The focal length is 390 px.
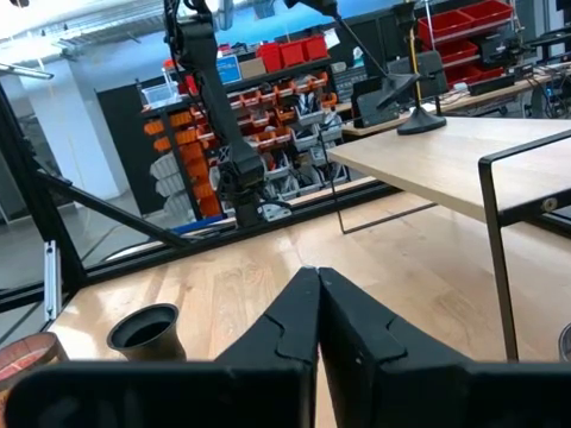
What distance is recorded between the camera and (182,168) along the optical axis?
266.9 cm

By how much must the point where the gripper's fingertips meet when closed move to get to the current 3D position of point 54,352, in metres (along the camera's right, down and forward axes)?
(-0.227, 0.112, 0.245)

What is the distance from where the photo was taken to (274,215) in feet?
2.60

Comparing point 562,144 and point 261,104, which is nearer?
point 562,144

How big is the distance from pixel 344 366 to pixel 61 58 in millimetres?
4987

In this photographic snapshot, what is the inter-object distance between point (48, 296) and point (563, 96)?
3.48 metres

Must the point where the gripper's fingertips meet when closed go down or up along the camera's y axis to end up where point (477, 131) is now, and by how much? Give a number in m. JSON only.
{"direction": "up", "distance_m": 0.118}

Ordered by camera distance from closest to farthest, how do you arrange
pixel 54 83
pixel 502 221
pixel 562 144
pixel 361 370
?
pixel 361 370
pixel 502 221
pixel 562 144
pixel 54 83

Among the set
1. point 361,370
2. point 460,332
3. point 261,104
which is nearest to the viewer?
point 361,370

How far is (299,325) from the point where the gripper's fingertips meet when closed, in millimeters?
40

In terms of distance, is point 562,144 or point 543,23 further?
point 543,23

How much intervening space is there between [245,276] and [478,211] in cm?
41.0

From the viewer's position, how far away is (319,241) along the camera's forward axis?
0.66m

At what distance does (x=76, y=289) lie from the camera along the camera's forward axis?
741mm

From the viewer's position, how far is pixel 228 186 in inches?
29.31

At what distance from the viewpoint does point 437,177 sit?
33.4 centimetres

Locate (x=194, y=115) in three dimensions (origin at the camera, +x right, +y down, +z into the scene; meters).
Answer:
(-0.593, -0.637, 2.486)

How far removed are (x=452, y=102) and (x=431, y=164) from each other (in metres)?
2.35

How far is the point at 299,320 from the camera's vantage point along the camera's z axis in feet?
0.24

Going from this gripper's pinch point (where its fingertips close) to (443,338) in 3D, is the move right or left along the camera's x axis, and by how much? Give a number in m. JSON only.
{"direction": "right", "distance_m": 0.139}

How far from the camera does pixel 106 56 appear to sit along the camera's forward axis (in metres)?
4.17

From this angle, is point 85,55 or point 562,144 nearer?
point 562,144

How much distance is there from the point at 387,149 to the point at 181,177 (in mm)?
2376

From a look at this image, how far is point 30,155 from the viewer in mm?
671

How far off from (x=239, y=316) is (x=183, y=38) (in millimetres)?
494

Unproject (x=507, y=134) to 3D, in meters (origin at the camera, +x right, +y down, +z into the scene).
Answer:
(0.233, -0.083, 0.408)

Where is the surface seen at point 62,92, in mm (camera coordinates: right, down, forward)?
(-2450, -1338, 4138)
